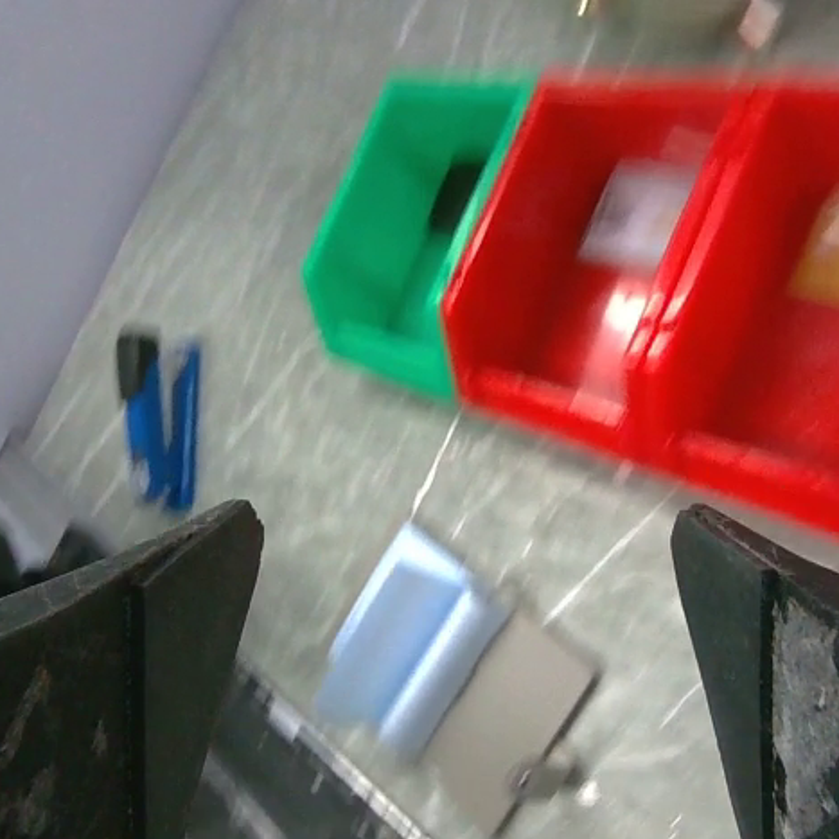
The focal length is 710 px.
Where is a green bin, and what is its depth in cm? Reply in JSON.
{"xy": [417, 184], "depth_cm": 48.0}
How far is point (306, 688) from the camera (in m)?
0.450
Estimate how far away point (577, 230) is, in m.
0.423
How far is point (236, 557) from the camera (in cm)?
13.6
